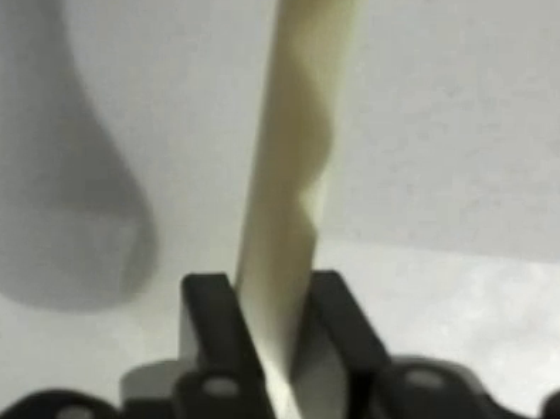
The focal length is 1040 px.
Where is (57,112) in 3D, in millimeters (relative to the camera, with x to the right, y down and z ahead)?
(-39, -17, 181)

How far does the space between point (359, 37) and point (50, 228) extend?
68mm

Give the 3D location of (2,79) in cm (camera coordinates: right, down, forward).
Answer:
(-4.8, -2.3, 17.5)

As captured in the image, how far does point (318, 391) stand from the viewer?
0.515 feet

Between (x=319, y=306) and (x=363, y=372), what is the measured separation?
0.021m

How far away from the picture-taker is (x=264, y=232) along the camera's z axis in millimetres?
162

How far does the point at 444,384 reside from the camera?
5.27 inches

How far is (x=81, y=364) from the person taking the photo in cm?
22.6

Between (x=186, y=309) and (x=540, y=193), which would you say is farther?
(x=540, y=193)

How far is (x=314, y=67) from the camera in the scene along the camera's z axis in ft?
0.501

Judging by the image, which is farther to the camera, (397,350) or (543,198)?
(397,350)

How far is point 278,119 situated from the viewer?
156 millimetres

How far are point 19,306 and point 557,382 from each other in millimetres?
123

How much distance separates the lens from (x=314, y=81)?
0.153 meters

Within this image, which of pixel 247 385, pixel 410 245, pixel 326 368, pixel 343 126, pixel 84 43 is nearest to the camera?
pixel 247 385

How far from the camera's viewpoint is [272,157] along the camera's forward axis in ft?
0.519

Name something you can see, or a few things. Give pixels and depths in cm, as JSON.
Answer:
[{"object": "pale spoon", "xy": [297, 106], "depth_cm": 15.5}]

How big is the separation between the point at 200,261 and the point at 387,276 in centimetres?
3.9
